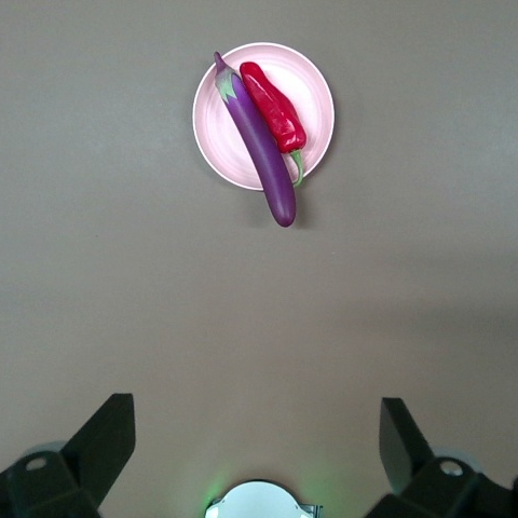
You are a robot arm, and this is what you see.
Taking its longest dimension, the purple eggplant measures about 24.8 centimetres.
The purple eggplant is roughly 3.8 centimetres across.
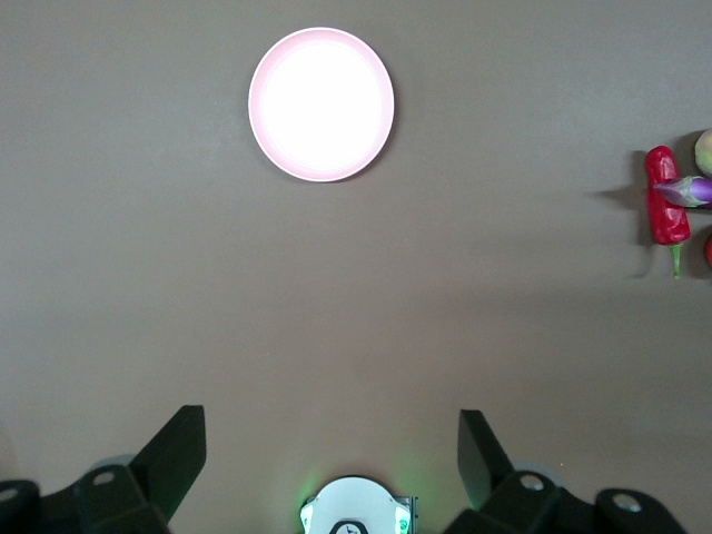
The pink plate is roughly 19.7 centimetres across.
